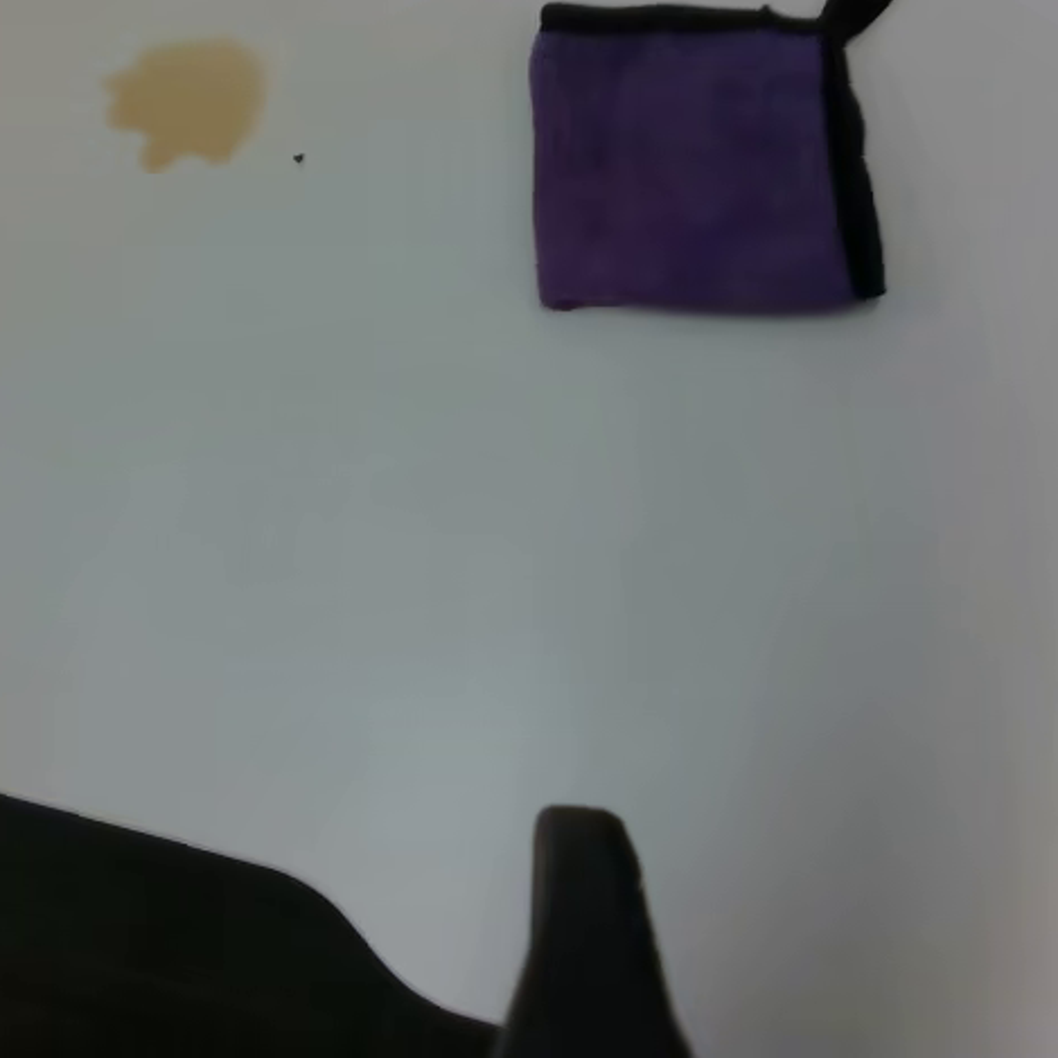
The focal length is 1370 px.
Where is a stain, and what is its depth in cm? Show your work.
Pixel: (195, 98)
Edges: (109, 115), (265, 95)
Apparent span = √((265 − 109)² + (115 − 95)²) = 157 px
True span ≈ 5.8 cm
Depth = focal length × true span ÷ apparent span = 1370 × 5.8 ÷ 157 = 50.6 cm
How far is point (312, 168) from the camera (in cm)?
49.1
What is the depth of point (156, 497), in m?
0.46
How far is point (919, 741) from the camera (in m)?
0.42
